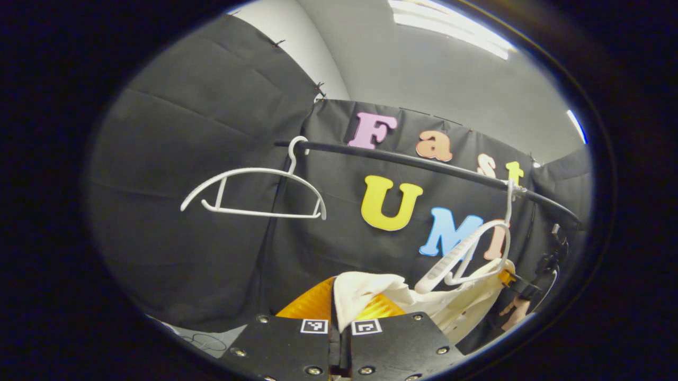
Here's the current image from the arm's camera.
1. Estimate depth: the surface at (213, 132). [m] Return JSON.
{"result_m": 0.554}
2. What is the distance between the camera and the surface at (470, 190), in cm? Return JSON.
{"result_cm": 78.5}
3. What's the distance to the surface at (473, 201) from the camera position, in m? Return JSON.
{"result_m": 0.766}
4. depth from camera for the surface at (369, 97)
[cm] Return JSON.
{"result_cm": 240.1}
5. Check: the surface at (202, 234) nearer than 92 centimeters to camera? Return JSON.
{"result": true}
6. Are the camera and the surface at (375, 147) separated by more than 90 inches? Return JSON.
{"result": false}
